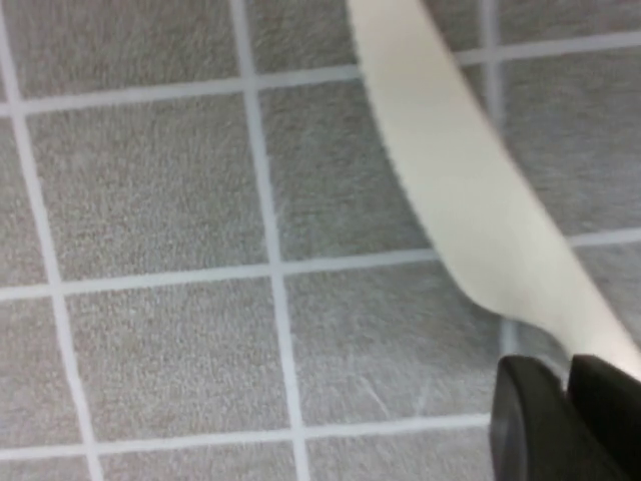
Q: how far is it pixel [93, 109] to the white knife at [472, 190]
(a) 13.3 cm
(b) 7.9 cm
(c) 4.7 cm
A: b
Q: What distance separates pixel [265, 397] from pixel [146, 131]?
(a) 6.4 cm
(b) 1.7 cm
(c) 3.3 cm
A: a
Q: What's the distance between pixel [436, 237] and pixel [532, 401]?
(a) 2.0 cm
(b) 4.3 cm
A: b
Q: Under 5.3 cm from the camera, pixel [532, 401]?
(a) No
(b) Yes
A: a
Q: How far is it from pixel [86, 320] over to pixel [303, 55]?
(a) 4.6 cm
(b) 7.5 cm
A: b
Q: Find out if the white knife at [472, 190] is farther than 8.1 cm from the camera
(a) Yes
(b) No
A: a
